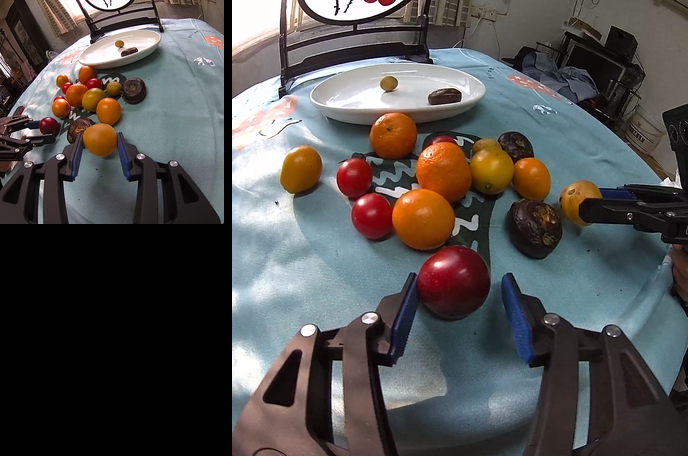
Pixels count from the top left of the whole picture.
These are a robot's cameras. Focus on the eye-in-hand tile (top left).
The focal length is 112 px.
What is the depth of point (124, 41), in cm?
34.7
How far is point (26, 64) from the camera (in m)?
1.582
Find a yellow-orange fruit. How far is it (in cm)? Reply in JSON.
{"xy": [99, 139], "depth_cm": 10.6}
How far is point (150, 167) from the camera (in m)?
0.063
